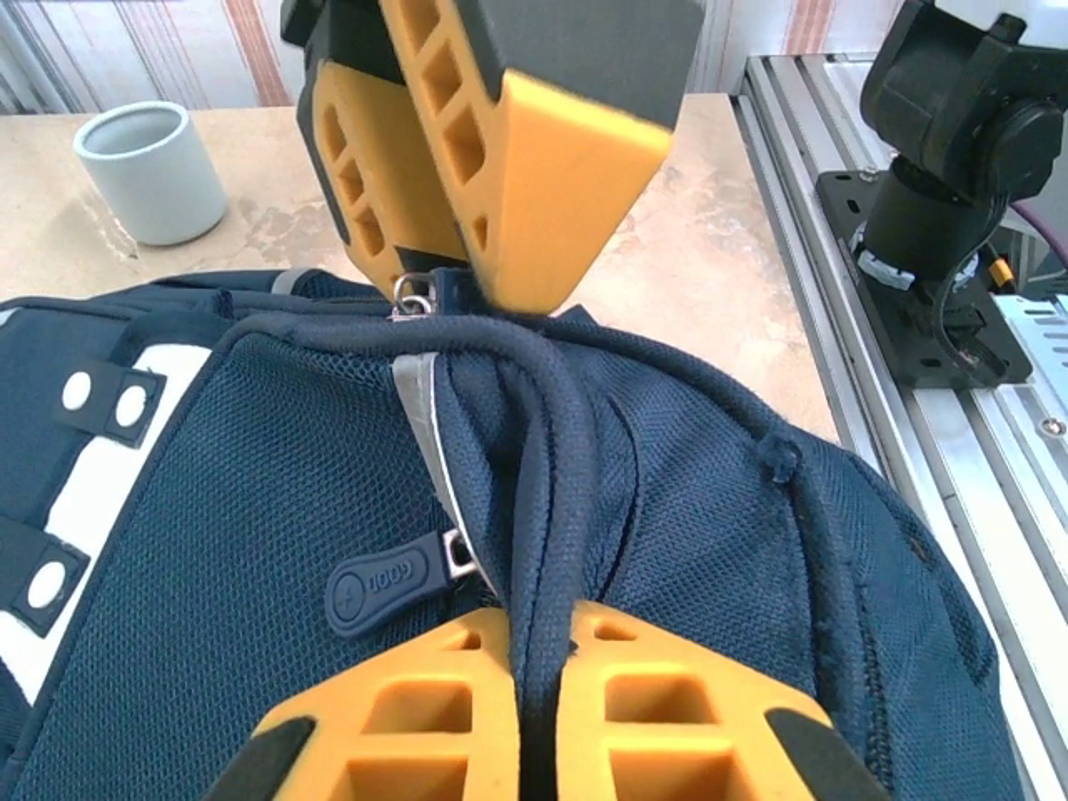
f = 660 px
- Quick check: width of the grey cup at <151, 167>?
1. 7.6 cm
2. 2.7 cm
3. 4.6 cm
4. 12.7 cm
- 1
